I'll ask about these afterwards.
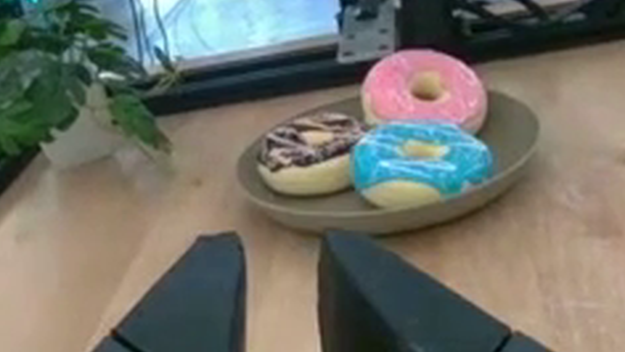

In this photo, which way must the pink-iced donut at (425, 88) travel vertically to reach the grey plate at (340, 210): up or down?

down

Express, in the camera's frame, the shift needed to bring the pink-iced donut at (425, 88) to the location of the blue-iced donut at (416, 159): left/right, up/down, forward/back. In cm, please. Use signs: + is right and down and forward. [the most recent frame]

(-2.5, 4.3, -7.4)

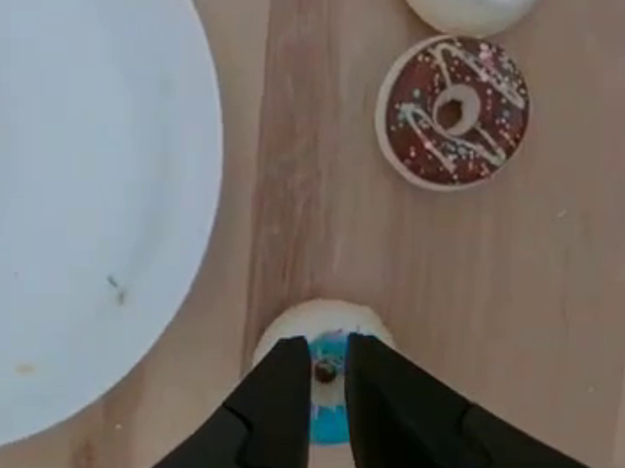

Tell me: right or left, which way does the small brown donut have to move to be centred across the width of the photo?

left

